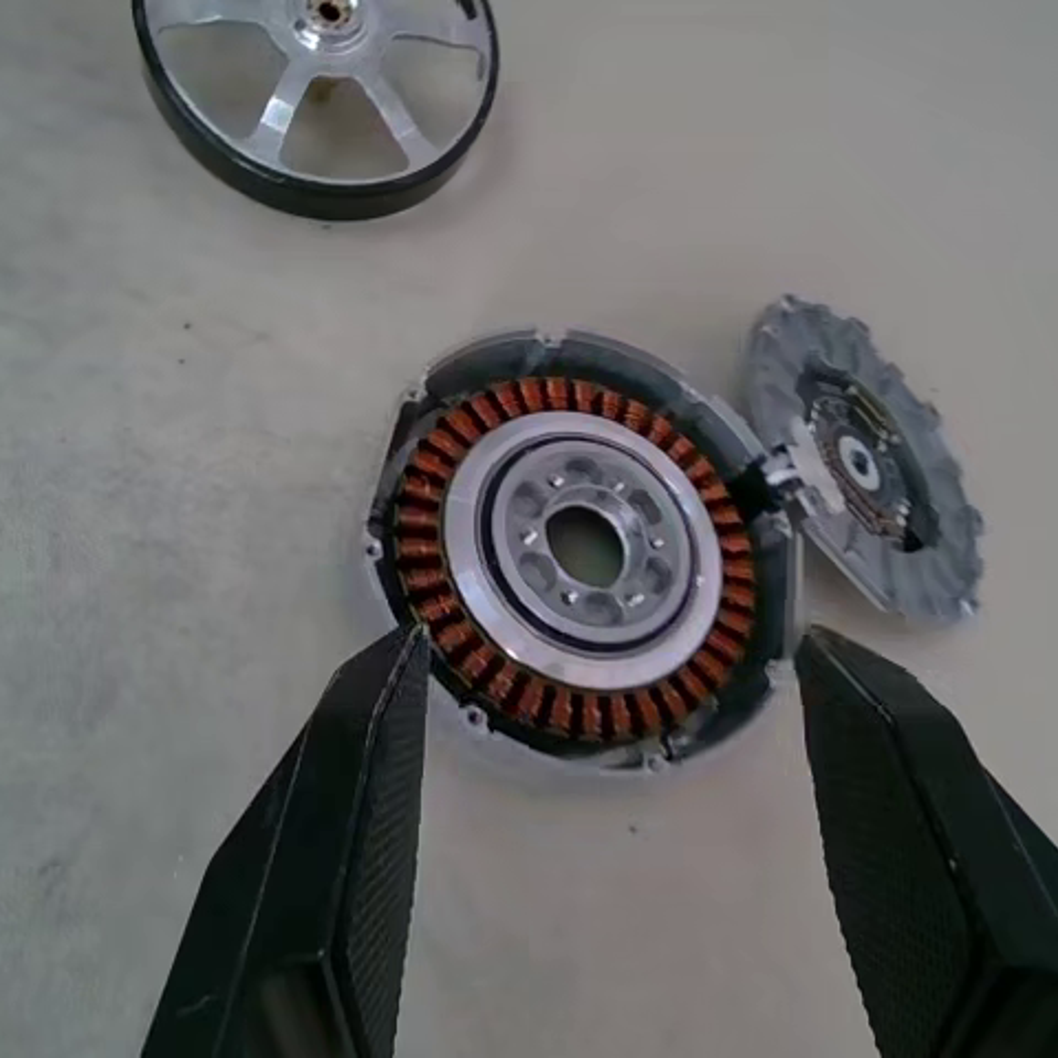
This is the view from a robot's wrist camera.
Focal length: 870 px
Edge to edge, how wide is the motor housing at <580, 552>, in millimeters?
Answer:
about 90 millimeters
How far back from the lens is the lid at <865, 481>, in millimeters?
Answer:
about 218 millimeters
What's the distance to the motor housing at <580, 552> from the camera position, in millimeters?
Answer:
about 183 millimeters
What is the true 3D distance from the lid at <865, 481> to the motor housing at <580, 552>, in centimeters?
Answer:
about 8.3 centimeters
